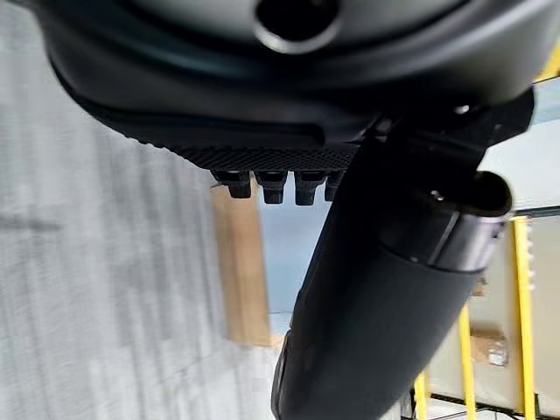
Q: Estimate how far point (208, 361) lies from point (230, 371) in the physical scene. Give it in meters.
A: about 0.110 m
Q: Depth estimate for point (320, 363), please. Give it in meters.
A: about 0.067 m
Q: Could you estimate how far point (108, 320) is from the camera (meters)?
A: about 0.592 m
Q: Any idea how far point (91, 199) is from point (68, 201) (meters)?
A: about 0.041 m
Q: Range to point (208, 361) (meters)?
A: about 0.814 m
Q: Depth reading at point (68, 201) (meters)?
A: about 0.545 m
Q: Distance of point (91, 199) from the lens (meters)?
A: about 0.578 m
